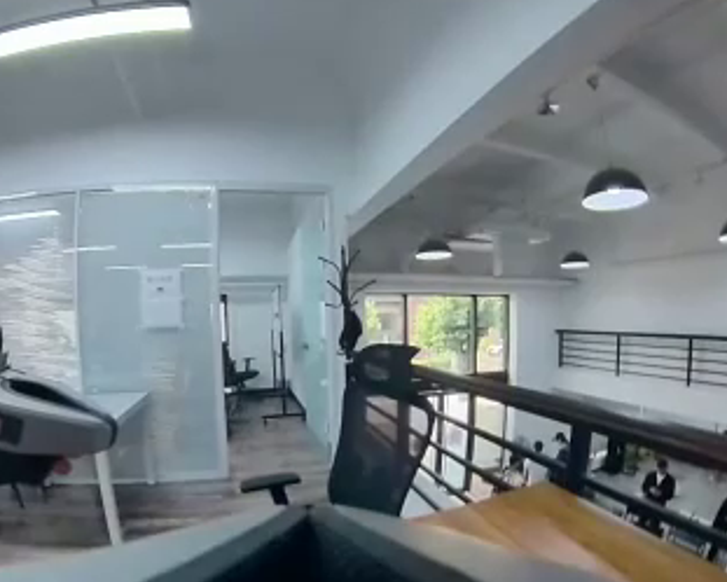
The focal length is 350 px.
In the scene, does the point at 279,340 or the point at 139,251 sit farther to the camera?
the point at 279,340

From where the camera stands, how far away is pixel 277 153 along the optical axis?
2.758 m

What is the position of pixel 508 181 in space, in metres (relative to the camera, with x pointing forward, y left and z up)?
(5.157, -2.172, 1.662)

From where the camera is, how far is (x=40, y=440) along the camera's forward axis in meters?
0.156

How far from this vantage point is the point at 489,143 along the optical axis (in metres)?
4.027

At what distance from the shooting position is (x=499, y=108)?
1412mm

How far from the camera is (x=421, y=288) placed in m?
5.827

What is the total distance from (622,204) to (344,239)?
2.224 meters

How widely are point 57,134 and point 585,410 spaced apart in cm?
373.9

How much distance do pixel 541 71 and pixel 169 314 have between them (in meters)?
2.625

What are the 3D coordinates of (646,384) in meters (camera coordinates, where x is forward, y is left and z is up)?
(4.975, -4.700, -1.388)

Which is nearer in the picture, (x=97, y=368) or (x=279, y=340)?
(x=97, y=368)

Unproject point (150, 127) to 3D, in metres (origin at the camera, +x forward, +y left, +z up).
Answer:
(2.433, 1.645, 1.357)

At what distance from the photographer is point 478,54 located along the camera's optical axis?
135.2 centimetres

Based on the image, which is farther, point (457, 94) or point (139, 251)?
point (139, 251)

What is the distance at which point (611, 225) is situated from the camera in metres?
5.575

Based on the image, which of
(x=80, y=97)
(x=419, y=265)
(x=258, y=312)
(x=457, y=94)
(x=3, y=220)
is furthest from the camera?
(x=419, y=265)

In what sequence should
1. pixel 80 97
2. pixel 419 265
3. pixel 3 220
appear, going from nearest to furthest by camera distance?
1. pixel 3 220
2. pixel 80 97
3. pixel 419 265

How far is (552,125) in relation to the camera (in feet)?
12.441

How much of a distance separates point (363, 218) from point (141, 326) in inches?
76.81

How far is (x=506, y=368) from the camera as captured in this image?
260.79 inches

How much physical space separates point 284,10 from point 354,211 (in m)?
1.560

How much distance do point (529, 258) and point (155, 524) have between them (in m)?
6.205
